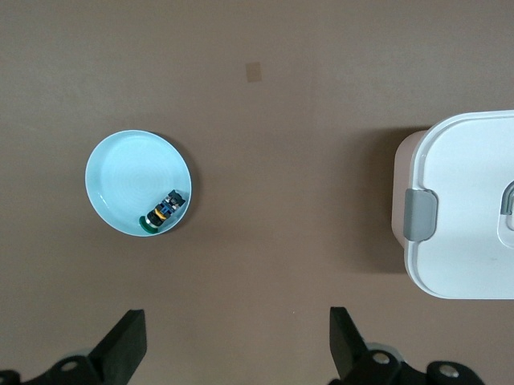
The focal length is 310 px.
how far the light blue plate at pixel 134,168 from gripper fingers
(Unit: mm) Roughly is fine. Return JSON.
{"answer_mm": 443}
